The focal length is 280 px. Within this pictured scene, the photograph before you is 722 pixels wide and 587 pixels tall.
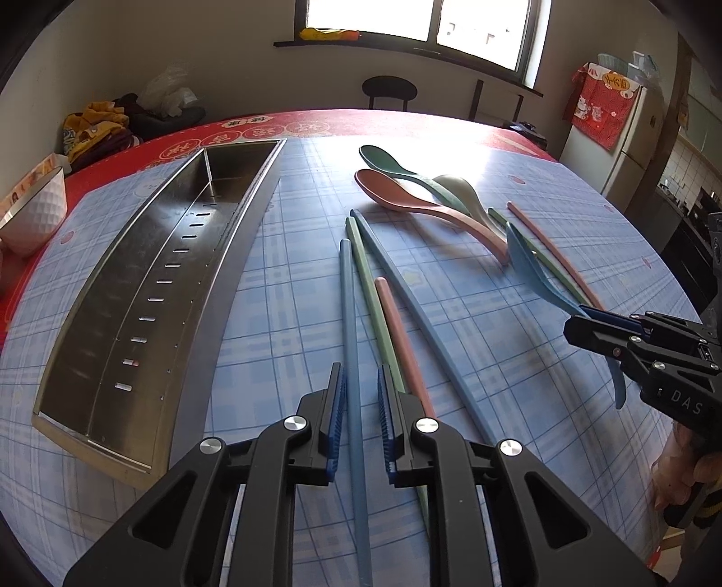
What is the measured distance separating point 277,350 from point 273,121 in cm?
46.0

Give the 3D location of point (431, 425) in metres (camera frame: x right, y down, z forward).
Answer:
(0.022, 0.039, 0.078)

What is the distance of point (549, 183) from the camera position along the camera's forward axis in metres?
0.361

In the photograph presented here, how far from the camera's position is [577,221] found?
282 mm

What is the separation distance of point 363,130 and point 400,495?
0.456 m

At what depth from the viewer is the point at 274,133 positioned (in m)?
0.362

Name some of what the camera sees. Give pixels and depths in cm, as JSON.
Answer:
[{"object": "checked tablecloth", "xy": [293, 225], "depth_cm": 20.5}, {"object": "green chopstick", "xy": [368, 289], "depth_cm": 16.5}, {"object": "blue chopstick", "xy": [349, 326], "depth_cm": 15.0}, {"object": "pink chopstick", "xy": [400, 339], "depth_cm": 14.4}]

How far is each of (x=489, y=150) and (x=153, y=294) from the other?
1.733 ft

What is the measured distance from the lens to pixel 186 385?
8.5 centimetres

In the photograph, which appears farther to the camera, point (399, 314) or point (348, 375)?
point (399, 314)

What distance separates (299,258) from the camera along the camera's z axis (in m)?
0.183

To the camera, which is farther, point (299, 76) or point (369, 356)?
point (299, 76)

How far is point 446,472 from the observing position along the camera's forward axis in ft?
0.190

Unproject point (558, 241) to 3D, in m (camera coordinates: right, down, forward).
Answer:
(0.215, -0.063, 0.238)

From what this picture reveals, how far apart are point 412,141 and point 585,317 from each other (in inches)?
14.03

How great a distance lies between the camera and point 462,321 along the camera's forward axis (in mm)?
160

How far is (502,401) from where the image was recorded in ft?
0.418

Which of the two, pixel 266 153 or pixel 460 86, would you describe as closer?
pixel 266 153
